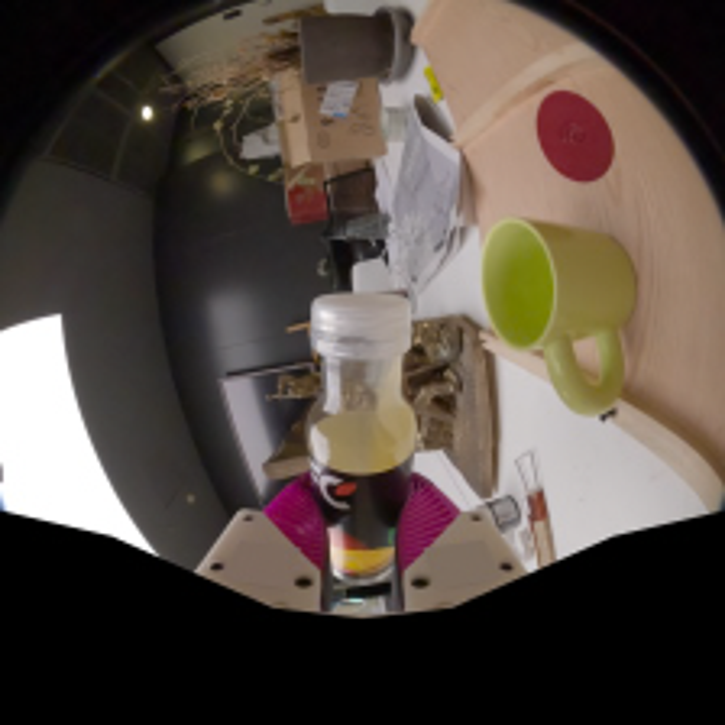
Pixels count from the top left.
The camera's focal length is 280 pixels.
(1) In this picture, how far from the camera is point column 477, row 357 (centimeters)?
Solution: 34.9 cm
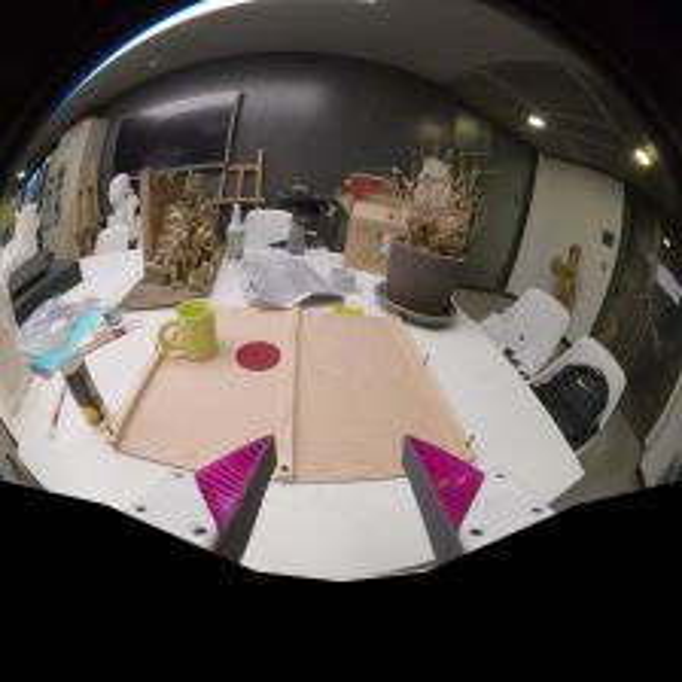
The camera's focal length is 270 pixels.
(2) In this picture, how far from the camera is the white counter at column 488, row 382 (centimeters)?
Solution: 55.3 cm
